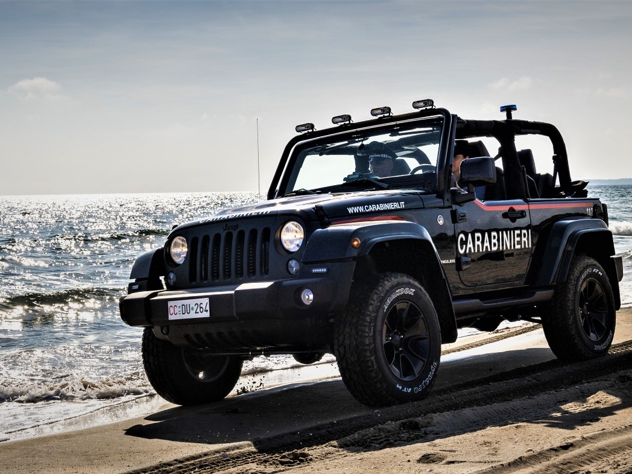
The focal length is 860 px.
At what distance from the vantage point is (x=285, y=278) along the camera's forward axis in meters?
4.98

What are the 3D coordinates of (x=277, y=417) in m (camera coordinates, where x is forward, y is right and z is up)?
(5.40, -0.24, -1.13)

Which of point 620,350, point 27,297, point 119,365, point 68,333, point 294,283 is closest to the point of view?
point 294,283

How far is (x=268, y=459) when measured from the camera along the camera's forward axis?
163 inches

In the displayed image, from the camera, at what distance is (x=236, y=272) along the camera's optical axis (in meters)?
5.25

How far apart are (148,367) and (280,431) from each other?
1475mm

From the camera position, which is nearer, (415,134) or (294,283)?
(294,283)

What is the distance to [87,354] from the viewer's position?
9754mm

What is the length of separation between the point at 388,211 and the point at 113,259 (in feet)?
81.3

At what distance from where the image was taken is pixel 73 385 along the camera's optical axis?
25.9 feet

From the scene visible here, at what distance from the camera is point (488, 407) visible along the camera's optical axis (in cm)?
495

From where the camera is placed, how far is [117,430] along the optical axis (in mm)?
5518

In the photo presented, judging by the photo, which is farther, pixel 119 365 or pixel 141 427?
pixel 119 365

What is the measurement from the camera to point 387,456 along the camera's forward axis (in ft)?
13.1

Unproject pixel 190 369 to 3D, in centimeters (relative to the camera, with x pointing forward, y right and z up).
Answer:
(614, -88, -94)

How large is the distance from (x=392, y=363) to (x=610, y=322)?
277 cm

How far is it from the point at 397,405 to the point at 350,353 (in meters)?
0.49

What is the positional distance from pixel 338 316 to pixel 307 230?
1.77 feet

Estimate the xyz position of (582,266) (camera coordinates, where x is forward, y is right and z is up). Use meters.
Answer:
(6.88, 2.18, -0.24)

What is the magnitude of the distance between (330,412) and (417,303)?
34.5 inches

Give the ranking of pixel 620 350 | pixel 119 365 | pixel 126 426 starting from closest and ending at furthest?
pixel 126 426
pixel 620 350
pixel 119 365

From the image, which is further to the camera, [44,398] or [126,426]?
[44,398]

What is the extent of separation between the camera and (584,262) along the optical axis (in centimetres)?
696
